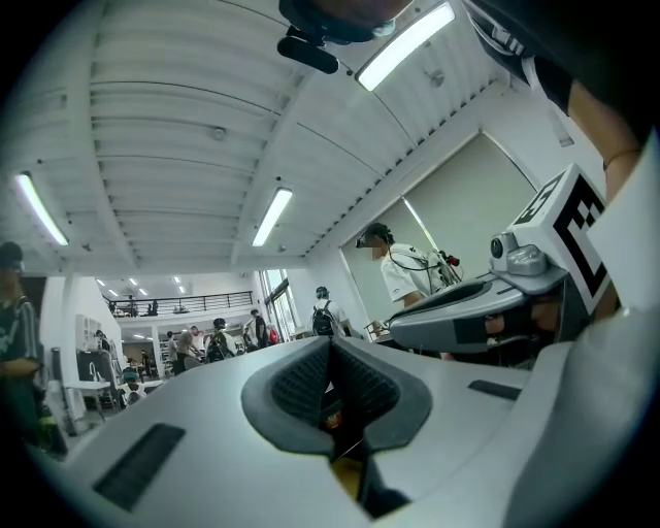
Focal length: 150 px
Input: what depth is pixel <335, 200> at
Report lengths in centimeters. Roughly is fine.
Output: 292 centimeters.
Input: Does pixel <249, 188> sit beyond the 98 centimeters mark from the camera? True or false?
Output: True.
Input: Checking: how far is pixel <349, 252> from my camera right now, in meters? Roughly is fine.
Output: 3.62 meters.
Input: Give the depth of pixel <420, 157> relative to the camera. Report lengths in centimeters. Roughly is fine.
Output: 218 centimeters.
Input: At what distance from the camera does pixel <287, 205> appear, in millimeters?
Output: 2587 millimeters.
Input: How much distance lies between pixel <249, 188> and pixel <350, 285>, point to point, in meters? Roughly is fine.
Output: 2.79 meters.
